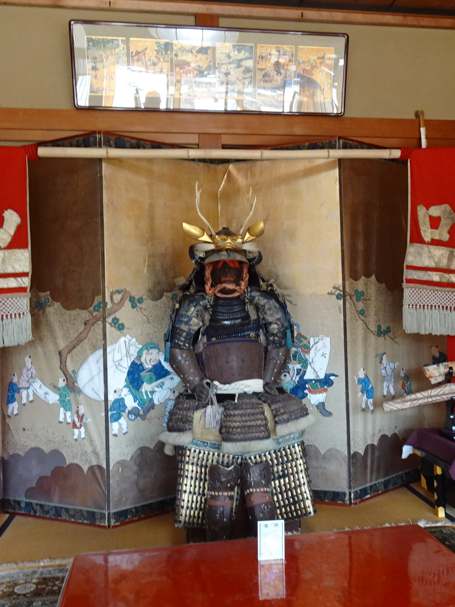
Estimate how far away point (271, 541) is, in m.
1.347
